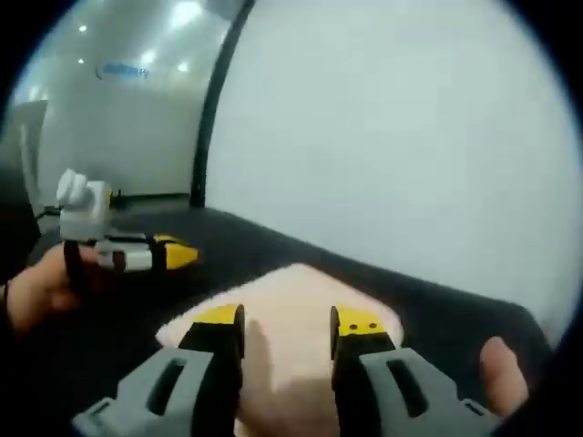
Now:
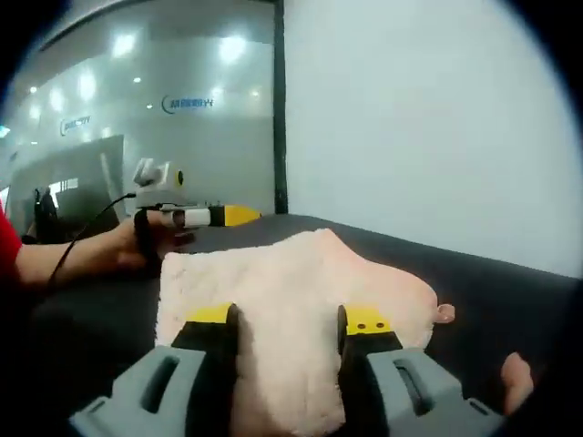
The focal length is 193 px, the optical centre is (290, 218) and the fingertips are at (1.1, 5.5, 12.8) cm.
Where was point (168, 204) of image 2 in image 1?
[103, 241]
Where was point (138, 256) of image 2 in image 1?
[71, 296]
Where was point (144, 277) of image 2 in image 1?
[82, 319]
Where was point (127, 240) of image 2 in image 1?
[59, 280]
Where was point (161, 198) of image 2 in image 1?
[94, 232]
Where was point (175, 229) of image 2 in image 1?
[114, 271]
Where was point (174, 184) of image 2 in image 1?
[106, 210]
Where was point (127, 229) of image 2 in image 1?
[57, 266]
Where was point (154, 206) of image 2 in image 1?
[86, 241]
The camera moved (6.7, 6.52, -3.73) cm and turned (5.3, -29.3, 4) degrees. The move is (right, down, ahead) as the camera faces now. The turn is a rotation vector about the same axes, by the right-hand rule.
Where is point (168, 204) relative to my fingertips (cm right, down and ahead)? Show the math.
Same point in image 1: (103, 241)
Lens distortion: too large to triangulate
Estimated depth: about 22.1 cm
Right of the camera: about -16.4 cm
Down from the camera: about -1.8 cm
From the fingertips = (right, down, depth) - fingertips = (-16.4, -1.8, 22.1) - (1.1, 5.5, 12.8) = (-17.5, -7.3, 9.3) cm
Would the fingertips close on that exact spot? no
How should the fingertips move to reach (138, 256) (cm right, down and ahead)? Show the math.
Same point in image 1: (71, 296)
Lens distortion: too large to triangulate
Estimated depth: about 22.0 cm
Right of the camera: about -23.1 cm
Down from the camera: about 5.8 cm
From the fingertips = (right, down, depth) - fingertips = (-23.1, 5.8, 22.0) - (1.1, 5.5, 12.8) = (-24.2, 0.3, 9.2) cm
Would the fingertips close on that exact spot? no
